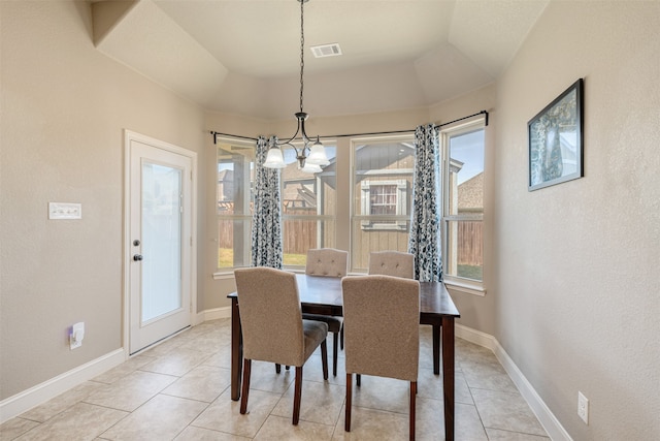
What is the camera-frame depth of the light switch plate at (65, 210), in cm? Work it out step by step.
Opposite edges: (48, 210), (81, 210)
Real size across the line of sight: about 25.6 cm
Size in the image = 81 - 48 = 33 px
Focal length: about 310 px
Distance from the camera = focal length * real size / size in the image = 310 * 25.6 / 33 = 240.5 cm
